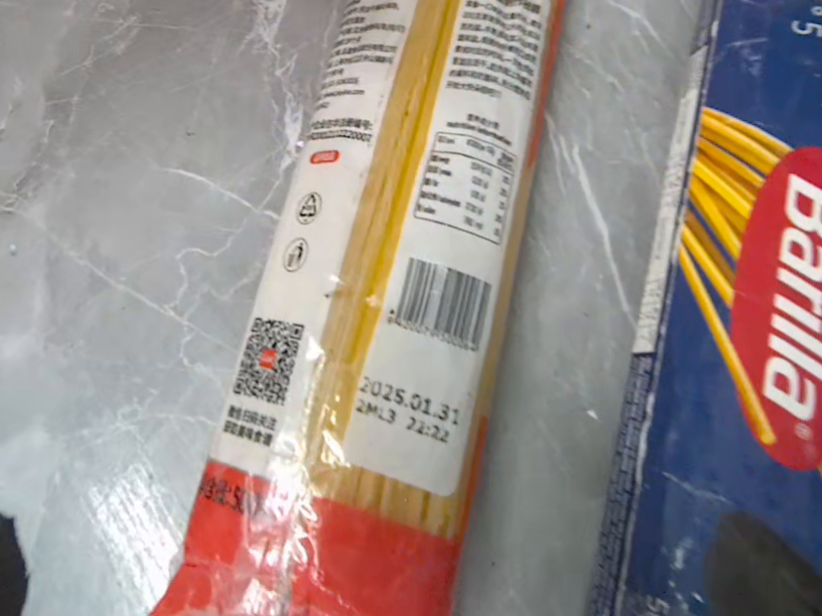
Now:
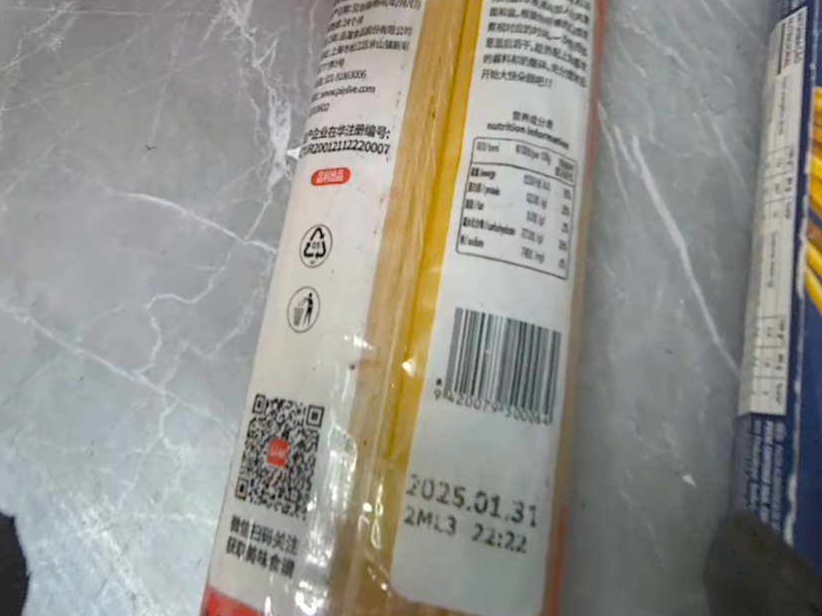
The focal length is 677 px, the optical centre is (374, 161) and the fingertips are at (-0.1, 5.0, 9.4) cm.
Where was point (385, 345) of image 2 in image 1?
[353, 282]
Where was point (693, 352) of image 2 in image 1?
[605, 315]
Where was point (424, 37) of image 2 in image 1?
[405, 54]
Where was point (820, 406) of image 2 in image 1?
[675, 342]
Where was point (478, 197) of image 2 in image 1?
[435, 177]
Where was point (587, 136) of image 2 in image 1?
[529, 138]
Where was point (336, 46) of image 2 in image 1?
[338, 59]
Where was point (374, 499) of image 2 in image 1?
[334, 392]
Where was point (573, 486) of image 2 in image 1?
[497, 407]
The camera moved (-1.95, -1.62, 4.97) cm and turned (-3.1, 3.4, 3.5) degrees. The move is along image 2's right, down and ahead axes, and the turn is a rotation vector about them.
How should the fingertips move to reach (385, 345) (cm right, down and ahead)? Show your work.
In image 1: (353, 282)
Lens distortion: small
Without the rotation = (353, 282) rotated by (3.1, -3.4, -3.5) degrees = (319, 247)
Parallax in y = 247 - 345 = -98 px
Pixels from centre = 247 - 161 = 86 px
Depth = (focal length * move down - pixels from centre * move ahead) / parallax = (677 * (-1.62) - 86 * 4.97) / (-98) = (-1096.74 - 427.42) / (-98) = -1524.16 / (-98) = 15.6 cm
Right of the camera ~ 0.2 cm
Down from the camera ~ 4.0 cm
From the fingertips = (right, down, depth) - fingertips = (0.2, 4.0, 15.6) - (-0.1, 5.0, 9.4) = (0.3, -1.0, 6.2) cm
Between the fingers? no
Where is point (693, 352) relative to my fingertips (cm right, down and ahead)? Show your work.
In image 1: (605, 315)
Lens distortion: small
Without the rotation = (605, 315) rotated by (3.1, -3.4, -3.5) degrees = (566, 262)
Parallax in x = 566 - 693 = -127 px
Pixels from centre = 566 - 374 = 192 px
Depth = (focal length * move right - pixels from centre * move ahead) / parallax = (677 * (-1.95) - 192 * 4.97) / (-127) = (-1320.15 - 954.24) / (-127) = -2274.39 / (-127) = 17.9 cm
Right of the camera ~ 8.4 cm
Down from the camera ~ 4.7 cm
From the fingertips = (right, down, depth) - fingertips = (8.4, 4.7, 17.9) - (-0.1, 5.0, 9.4) = (8.5, -0.3, 8.5) cm
Between the fingers? no
